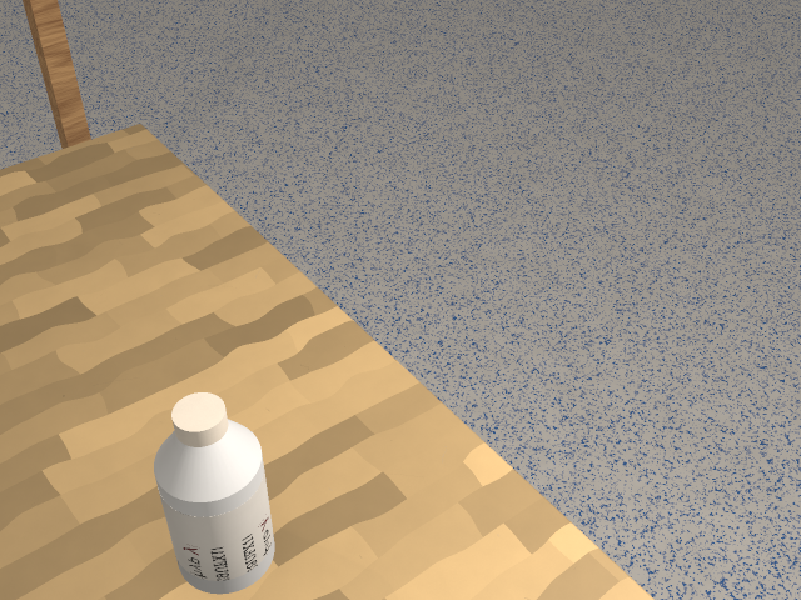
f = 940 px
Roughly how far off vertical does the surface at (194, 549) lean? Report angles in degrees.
0°
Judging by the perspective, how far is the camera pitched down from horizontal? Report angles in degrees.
41°
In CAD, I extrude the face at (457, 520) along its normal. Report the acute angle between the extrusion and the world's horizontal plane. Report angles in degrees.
90°
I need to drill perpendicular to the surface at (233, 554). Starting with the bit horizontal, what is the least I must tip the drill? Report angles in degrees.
0°
